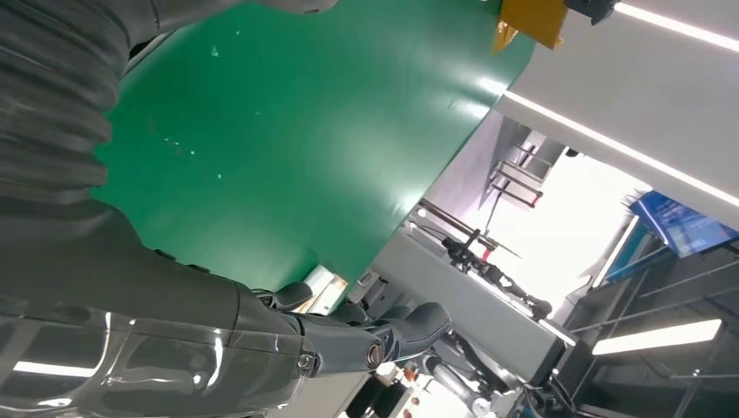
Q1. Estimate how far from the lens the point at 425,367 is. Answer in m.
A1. Roughly 1.85 m.

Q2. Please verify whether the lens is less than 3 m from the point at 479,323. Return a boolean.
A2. True

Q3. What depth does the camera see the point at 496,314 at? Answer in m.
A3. Roughly 1.60 m.

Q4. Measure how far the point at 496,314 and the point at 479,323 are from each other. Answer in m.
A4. Roughly 0.08 m.

